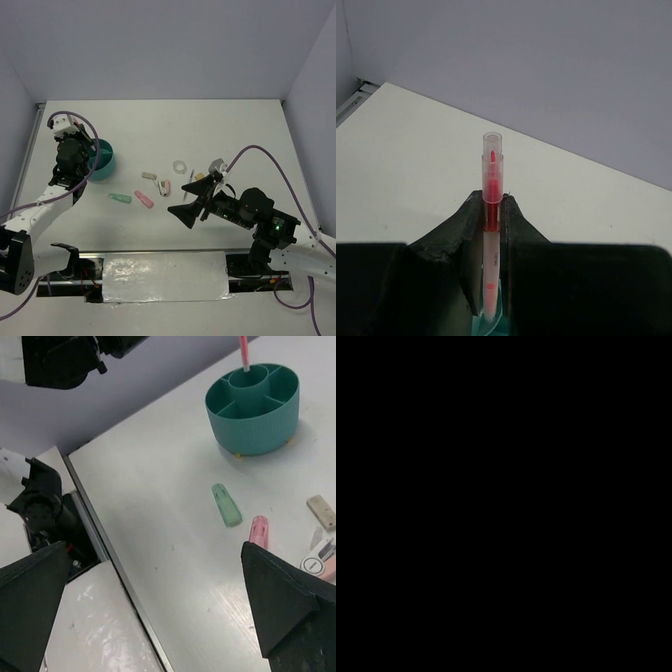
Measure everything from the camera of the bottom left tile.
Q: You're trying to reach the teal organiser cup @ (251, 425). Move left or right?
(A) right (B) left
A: A
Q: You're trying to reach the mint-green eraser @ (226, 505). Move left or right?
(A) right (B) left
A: A
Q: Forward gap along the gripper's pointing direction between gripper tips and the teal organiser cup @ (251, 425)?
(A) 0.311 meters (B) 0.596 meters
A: A
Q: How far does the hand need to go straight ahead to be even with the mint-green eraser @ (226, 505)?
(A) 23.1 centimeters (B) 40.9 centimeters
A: A
